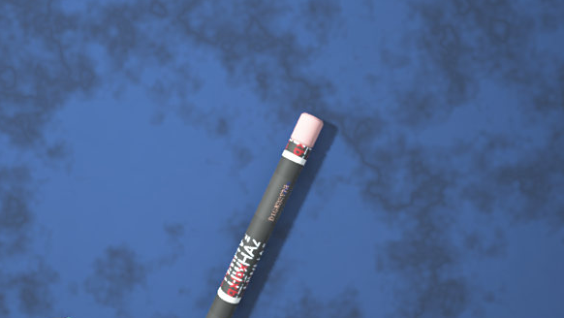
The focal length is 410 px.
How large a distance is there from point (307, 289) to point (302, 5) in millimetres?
131

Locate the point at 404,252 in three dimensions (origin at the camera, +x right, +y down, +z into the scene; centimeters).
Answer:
(5.7, 4.4, 19.3)

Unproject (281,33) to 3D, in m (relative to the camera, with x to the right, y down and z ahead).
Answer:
(0.000, -0.057, 0.187)

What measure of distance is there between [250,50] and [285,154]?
5.0 centimetres

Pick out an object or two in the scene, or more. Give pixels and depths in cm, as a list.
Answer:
- pen (263,223): 18.2 cm

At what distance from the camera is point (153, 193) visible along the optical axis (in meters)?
0.192

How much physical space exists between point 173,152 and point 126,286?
0.068m

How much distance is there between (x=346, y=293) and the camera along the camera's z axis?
0.638 feet

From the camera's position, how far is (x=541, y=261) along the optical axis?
0.631ft

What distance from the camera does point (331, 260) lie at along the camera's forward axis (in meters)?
0.193

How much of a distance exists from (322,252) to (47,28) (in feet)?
0.534

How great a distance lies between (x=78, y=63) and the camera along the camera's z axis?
0.619ft

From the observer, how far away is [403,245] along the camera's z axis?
0.193 metres

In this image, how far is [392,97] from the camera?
7.41 inches

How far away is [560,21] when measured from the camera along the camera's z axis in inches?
7.28
